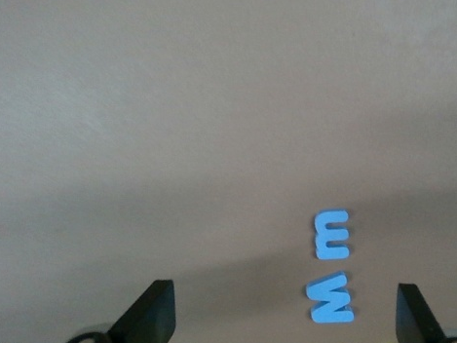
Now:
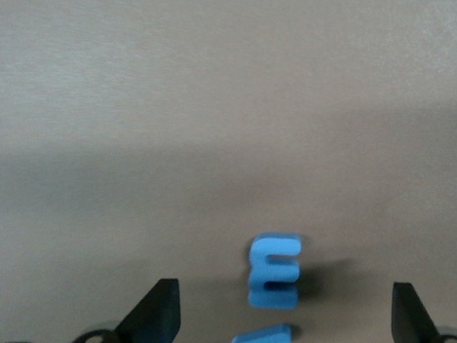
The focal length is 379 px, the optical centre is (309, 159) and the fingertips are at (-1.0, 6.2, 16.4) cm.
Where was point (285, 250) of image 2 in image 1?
[337, 220]
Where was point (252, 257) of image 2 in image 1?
[317, 226]
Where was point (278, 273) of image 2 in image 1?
[334, 235]
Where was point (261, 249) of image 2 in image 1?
[322, 220]
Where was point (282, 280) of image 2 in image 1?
[337, 239]
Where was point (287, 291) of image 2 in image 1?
[342, 246]
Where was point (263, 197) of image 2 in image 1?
[319, 185]
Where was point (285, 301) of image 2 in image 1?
[341, 253]
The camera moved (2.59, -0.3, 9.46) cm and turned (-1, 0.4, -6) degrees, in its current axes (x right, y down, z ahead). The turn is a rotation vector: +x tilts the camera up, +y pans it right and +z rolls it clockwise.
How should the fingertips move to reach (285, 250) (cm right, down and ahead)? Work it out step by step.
Match in image 1: (337, 220)
Lens distortion: small
Corrected for the turn = (337, 220) rotated by (1, -0.4, 6) degrees = (328, 216)
Shift in x = 328 - 285 = 43 px
Pixels from centre = 328 - 309 = 19 px
Depth = (focal length · move right - pixels from centre · move ahead) / shift = (379 · 2.59 - 19 · 9.46) / 43 = (981.61 - 179.74) / 43 = 801.87 / 43 = 18.6 cm
Right of the camera = (x - centre x) · depth / focal length = (285 - 309) · 18.6 / 379 = -1.2 cm
Down from the camera = (y - centre y) · depth / focal length = (250 - 159) · 18.6 / 379 = 4.5 cm
From the fingertips = (right, down, depth) - fingertips = (-1.2, 4.5, 18.6) - (-1.0, 6.2, 16.4) = (-0.2, -1.7, 2.2) cm
Between the fingers? no
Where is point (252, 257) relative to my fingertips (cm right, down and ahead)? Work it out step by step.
Match in image 1: (317, 226)
Lens distortion: small
Corrected for the turn = (317, 226) rotated by (1, -0.4, 6) degrees = (308, 220)
Shift in x = 308 - 252 = 56 px
Pixels from centre = 308 - 309 = -1 px
Depth = (focal length · move right - pixels from centre · move ahead) / shift = (379 · 2.59 - (-1) · 9.46) / 56 = (981.61 - (-9.46)) / 56 = 991.07 / 56 = 17.7 cm
Right of the camera = (x - centre x) · depth / focal length = (252 - 309) · 17.7 / 379 = -2.7 cm
Down from the camera = (y - centre y) · depth / focal length = (257 - 159) · 17.7 / 379 = 4.6 cm
From the fingertips = (right, down, depth) - fingertips = (-2.7, 4.6, 17.7) - (-1.0, 6.2, 16.4) = (-1.7, -1.6, 1.3) cm
Between the fingers? maybe
